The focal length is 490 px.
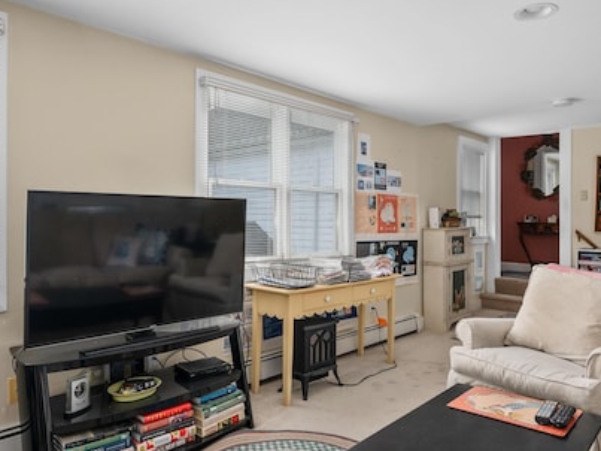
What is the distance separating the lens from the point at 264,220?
3572mm

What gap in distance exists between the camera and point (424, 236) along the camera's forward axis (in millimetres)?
5154

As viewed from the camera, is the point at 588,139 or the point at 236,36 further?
the point at 588,139

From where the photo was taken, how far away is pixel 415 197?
506 cm

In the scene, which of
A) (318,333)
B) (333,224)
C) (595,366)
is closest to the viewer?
(595,366)

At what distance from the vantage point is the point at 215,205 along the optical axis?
2.76 metres

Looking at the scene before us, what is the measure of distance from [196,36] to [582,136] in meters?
4.45

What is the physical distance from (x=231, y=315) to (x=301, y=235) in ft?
3.11

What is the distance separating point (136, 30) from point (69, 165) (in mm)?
824

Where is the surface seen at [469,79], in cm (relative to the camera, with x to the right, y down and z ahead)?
(122, -105, 351)

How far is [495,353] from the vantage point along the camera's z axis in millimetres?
2497

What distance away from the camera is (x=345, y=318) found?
416 cm

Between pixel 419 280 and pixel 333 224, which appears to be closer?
pixel 333 224

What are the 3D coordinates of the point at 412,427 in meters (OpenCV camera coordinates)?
(0.40, 0.72, 1.74)

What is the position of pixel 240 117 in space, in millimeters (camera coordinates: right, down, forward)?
(-415, -753, 3377)

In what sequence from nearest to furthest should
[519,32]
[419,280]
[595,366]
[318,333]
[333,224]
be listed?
[595,366] < [519,32] < [318,333] < [333,224] < [419,280]

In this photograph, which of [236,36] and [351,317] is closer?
[236,36]

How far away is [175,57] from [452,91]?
2.15 m

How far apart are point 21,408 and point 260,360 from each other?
5.16 feet

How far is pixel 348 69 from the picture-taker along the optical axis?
331 cm

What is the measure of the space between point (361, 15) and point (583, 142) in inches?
156

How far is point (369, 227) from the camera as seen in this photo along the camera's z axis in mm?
4462

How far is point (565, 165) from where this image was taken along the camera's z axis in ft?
17.7
